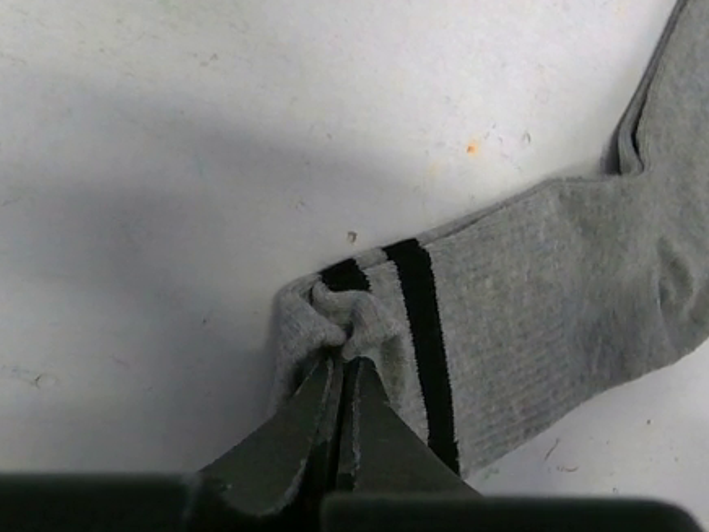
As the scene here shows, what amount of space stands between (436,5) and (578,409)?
150 millimetres

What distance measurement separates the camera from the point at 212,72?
13.1cm

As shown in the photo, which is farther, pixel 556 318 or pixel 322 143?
pixel 556 318

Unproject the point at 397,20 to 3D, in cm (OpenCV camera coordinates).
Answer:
(1.0, -5.8, 15.2)

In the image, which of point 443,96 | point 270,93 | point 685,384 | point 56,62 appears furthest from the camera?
point 685,384

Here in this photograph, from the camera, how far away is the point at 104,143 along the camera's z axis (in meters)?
0.123

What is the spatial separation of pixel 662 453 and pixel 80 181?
261mm

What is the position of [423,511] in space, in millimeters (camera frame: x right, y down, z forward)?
(4, 13, 32)

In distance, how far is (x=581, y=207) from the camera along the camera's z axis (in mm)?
195

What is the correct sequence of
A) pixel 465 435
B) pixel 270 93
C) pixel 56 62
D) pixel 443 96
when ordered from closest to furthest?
pixel 56 62 → pixel 270 93 → pixel 443 96 → pixel 465 435

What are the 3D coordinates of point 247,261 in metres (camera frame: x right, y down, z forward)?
(-0.024, -0.001, 0.144)

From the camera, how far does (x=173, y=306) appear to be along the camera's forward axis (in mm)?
137

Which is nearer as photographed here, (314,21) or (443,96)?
(314,21)

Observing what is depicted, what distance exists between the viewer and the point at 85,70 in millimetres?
119

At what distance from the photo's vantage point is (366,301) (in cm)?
15.6

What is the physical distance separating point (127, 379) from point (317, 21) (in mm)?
87

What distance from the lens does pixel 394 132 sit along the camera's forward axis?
0.159 metres

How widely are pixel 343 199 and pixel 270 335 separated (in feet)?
0.122

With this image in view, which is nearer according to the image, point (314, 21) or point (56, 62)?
point (56, 62)

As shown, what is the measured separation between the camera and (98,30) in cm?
11.8

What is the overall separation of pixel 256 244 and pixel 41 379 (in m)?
0.052

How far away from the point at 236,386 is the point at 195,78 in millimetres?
69

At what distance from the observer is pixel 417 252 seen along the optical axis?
16.5cm
